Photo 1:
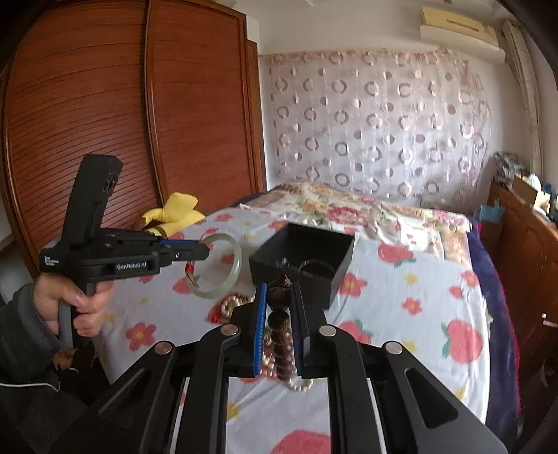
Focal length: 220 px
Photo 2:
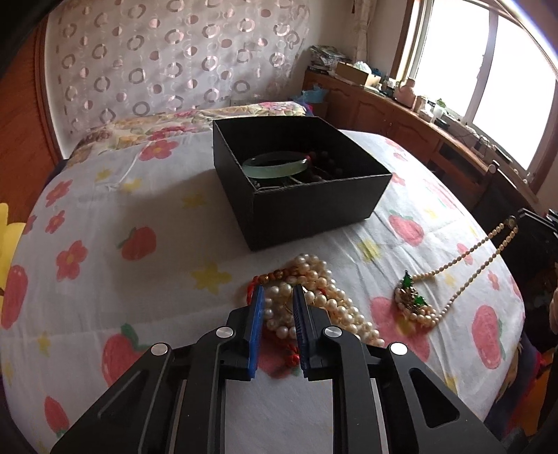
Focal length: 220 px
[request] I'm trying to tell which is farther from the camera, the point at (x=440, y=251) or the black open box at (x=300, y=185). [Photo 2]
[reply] the point at (x=440, y=251)
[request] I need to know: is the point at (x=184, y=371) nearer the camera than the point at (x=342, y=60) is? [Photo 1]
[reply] yes
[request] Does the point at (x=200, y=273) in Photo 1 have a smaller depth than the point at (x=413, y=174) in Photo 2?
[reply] no
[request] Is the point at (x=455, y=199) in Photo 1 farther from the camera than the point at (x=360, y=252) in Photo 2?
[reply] yes
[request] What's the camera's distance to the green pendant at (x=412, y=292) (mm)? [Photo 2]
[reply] roughly 147 millimeters
